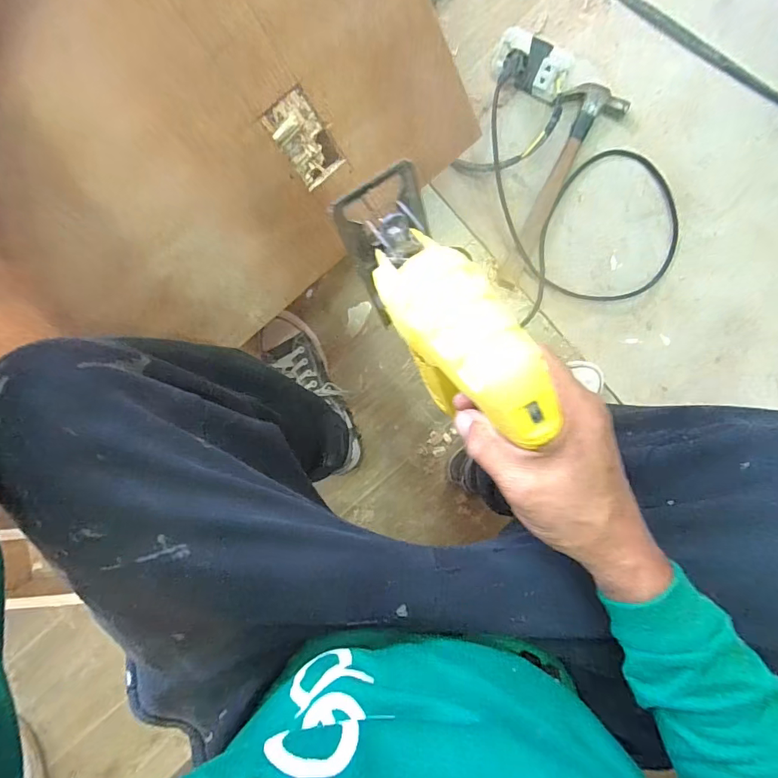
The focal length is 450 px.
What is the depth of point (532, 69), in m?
0.66
